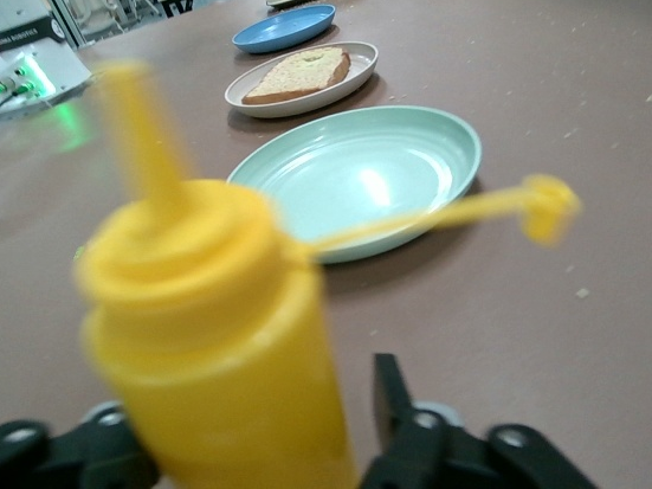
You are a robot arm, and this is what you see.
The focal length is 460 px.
What's the lateral misalignment of the mint green plate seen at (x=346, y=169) relative to the jaws? Tell me briefly.
Answer: About 37mm right.
The yellow squeeze bottle — how much sideways and how much up or down to line up? Tell me briefly.
Answer: Translate 8mm left and 50mm up.
For pointing straight at the mint green plate, is the needed shift up or down in the camera frame? Tell me briefly.
Answer: Shift up.
Along the approach axis, how far is the mint green plate ahead of the jaws? Tell me briefly.
Answer: Looks like 228mm.
